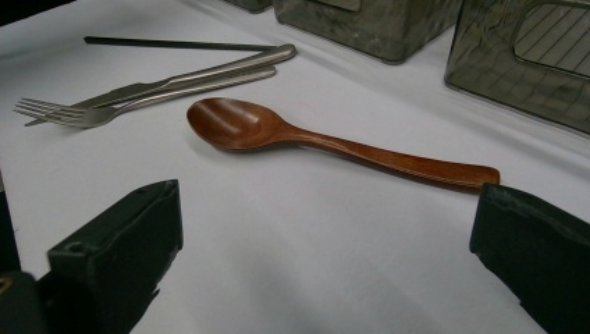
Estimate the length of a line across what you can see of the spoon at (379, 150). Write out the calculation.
Actual span ≈ 17.6 cm
Opposite edges: (188, 117), (497, 171)
Span in pixels = √((497 − 188)² + (171 − 117)²) = 314 px
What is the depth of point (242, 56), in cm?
26.7
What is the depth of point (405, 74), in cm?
21.2
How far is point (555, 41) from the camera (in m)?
0.14
